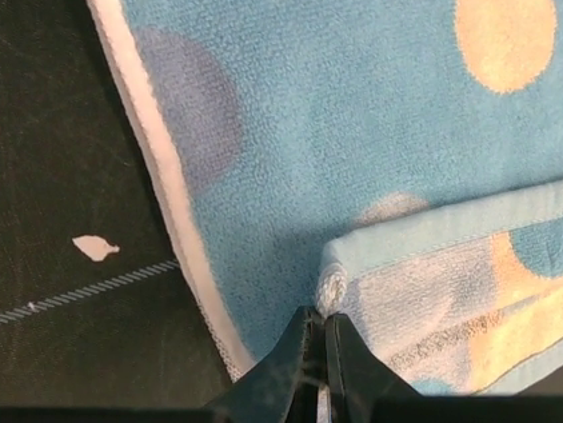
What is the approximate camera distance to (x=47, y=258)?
0.152 meters

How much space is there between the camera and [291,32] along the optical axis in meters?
0.155

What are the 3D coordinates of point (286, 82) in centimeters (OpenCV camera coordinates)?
(0.2, -3.7, 15.7)

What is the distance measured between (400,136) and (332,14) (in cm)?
4.4

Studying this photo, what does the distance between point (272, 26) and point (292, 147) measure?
3.4 centimetres

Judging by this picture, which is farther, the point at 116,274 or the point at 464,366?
the point at 464,366

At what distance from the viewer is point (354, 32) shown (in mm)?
162

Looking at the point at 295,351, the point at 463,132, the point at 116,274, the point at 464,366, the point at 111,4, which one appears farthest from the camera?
the point at 464,366

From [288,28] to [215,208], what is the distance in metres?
0.056

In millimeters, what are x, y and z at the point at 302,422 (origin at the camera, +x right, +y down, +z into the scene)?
(3, 34, 83)

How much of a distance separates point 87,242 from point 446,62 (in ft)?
0.416

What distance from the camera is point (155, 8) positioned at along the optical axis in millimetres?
142

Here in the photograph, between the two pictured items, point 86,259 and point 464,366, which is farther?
point 464,366

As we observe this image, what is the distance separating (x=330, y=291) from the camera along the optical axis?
0.520ft

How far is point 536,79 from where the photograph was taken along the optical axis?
7.44 inches

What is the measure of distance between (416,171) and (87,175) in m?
0.104

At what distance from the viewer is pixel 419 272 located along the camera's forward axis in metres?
0.180

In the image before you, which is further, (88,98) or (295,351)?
(88,98)

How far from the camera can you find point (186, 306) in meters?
0.168

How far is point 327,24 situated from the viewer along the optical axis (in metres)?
0.158

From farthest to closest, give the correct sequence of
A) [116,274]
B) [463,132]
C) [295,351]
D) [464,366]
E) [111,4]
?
[464,366]
[463,132]
[116,274]
[111,4]
[295,351]

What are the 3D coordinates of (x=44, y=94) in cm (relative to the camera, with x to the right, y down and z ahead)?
(-6.1, -3.0, 14.5)
